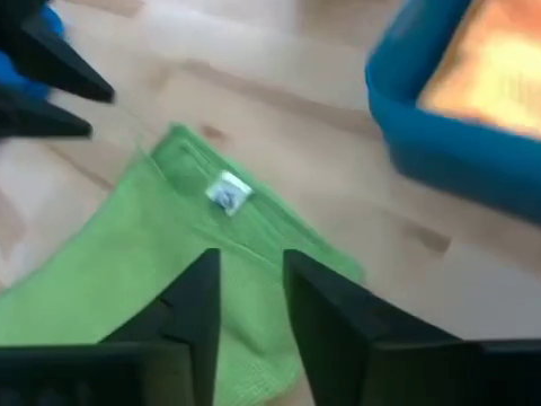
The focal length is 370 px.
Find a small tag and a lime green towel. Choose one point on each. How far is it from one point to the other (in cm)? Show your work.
Small tag: at (229, 192), depth ~ 22.1 cm
Lime green towel: at (156, 224), depth ~ 23.3 cm
Offset across the image ~ 5.1 cm
Depth offset = 23.3 - 22.1 = 1.2 cm
Straight-line distance = sqrt(offset across the image**2 + depth offset**2) = sqrt(5.1**2 + 1.2**2) = 5.2 cm
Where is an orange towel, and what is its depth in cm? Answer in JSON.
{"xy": [510, 80], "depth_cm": 15.1}
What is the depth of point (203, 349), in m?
0.067
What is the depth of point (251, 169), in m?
0.224
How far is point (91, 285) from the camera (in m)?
0.232
